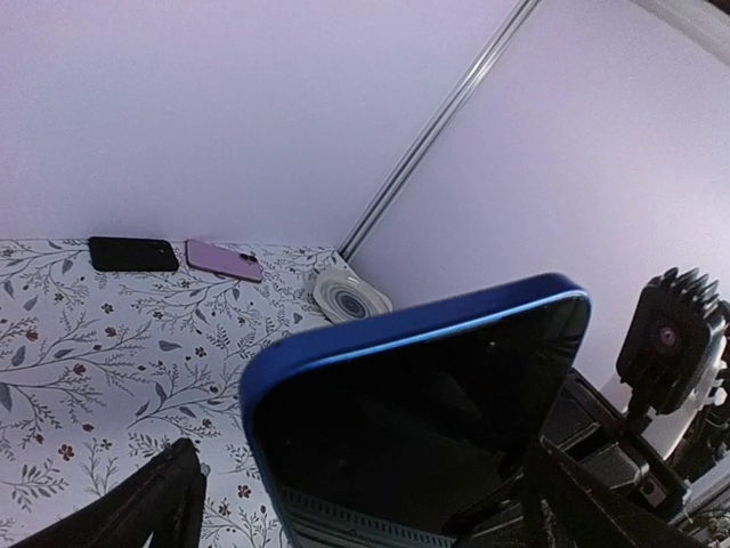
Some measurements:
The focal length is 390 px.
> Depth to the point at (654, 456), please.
12.6 centimetres
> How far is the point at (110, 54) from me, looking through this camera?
34.9 centimetres
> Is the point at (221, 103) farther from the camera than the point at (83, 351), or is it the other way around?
The point at (221, 103)
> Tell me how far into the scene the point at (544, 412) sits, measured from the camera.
8.5 centimetres
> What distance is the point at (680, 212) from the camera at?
56.0 centimetres
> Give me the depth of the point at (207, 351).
50.0 centimetres
